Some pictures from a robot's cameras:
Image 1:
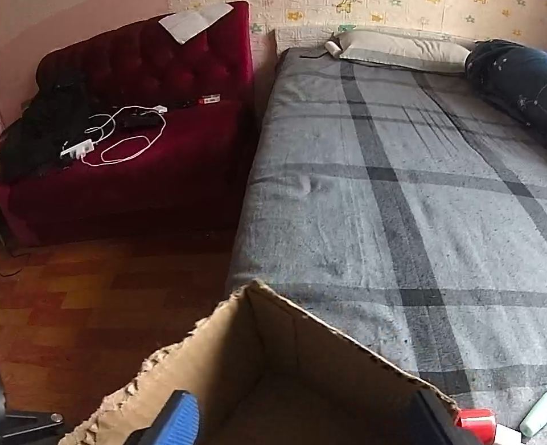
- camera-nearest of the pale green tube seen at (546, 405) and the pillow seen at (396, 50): The pale green tube.
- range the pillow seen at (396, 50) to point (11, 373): 1.99 m.
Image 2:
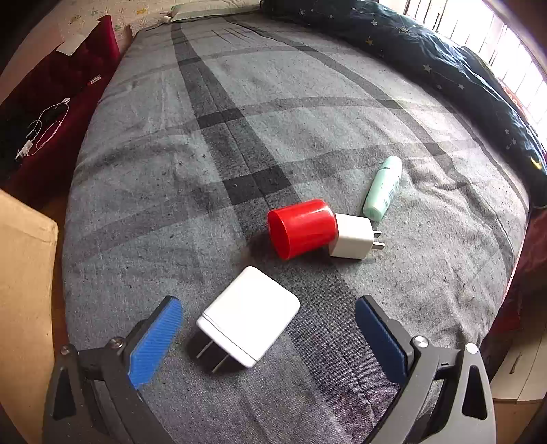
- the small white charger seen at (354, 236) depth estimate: 0.14 m.
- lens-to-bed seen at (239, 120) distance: 0.22 m.
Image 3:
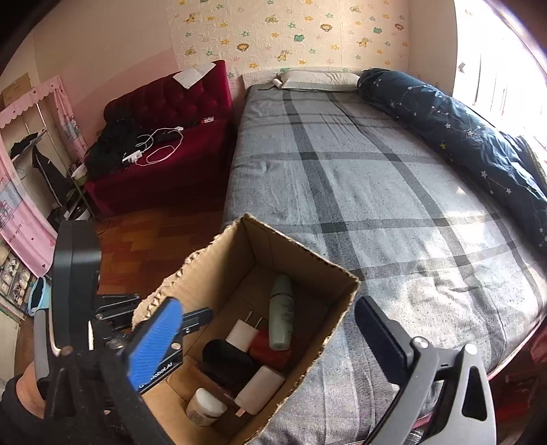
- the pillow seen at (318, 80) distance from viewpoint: 1.14 m.
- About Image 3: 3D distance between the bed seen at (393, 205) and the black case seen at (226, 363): 0.48 m.
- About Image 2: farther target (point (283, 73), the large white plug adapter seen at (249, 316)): Point (283, 73).
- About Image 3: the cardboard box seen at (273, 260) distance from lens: 0.22 m.
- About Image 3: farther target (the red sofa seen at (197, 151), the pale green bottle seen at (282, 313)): The red sofa.
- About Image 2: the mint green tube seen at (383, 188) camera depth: 0.17 m.
